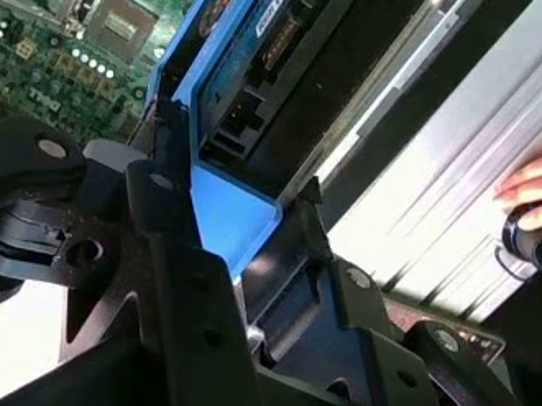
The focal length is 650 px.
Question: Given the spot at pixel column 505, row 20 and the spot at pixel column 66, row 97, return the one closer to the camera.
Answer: the spot at pixel column 505, row 20

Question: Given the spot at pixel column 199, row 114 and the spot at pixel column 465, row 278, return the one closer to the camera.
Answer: the spot at pixel column 199, row 114

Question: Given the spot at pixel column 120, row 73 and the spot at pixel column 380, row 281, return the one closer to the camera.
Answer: the spot at pixel column 120, row 73

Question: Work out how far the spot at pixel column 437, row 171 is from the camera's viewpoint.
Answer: roughly 56.2 cm

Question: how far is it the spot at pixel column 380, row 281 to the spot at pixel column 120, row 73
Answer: roughly 29.9 cm

